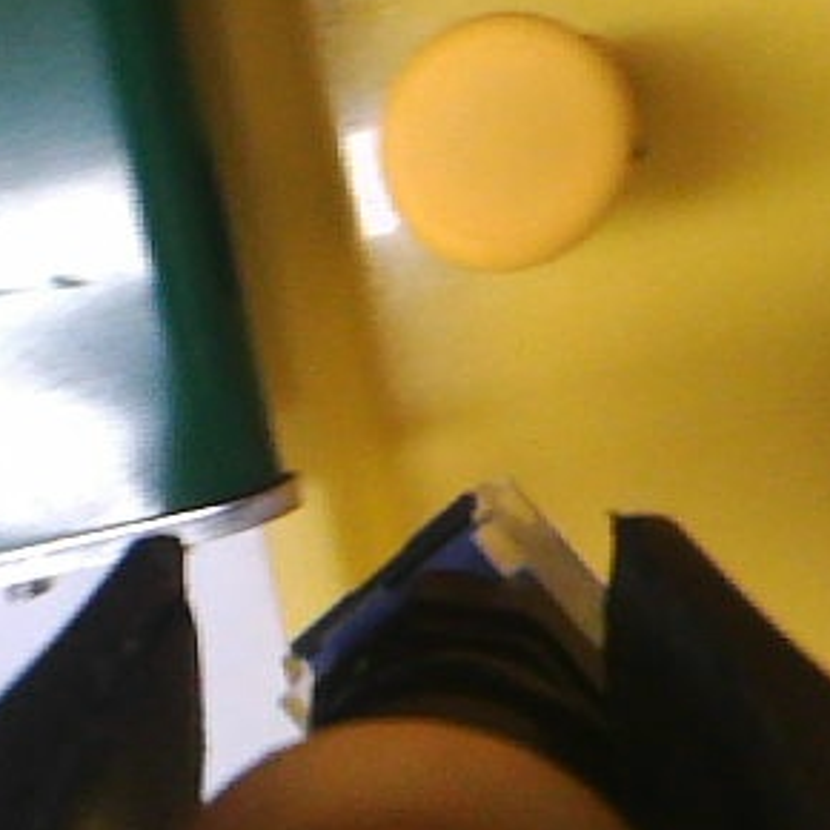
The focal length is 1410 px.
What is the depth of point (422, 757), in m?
0.087
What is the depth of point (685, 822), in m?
0.091
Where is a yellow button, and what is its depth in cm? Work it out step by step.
Position in the image: (510, 115)
Endpoints: (508, 15), (508, 267)
Size in the image = 267 - 15 = 252 px
Real size ~ 3.7 cm
Depth = focal length * real size / size in the image = 1410 * 3.7 / 252 = 20.7 cm
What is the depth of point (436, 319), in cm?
28.5
